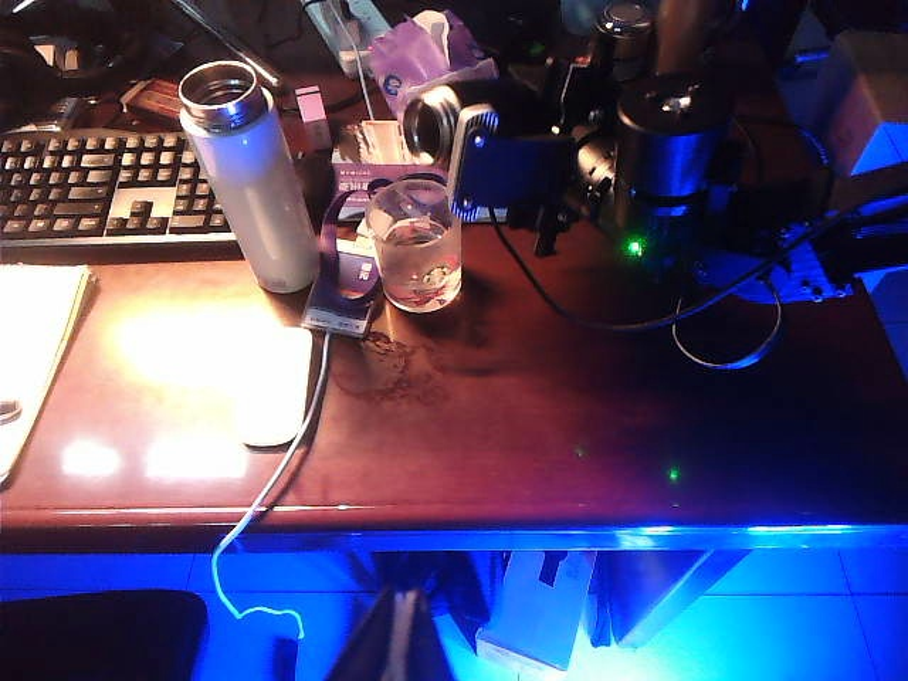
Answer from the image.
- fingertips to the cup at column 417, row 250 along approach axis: 41.7 cm
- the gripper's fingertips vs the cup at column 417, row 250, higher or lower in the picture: lower
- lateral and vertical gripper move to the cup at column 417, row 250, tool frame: left: 3.3 cm / down: 10.4 cm
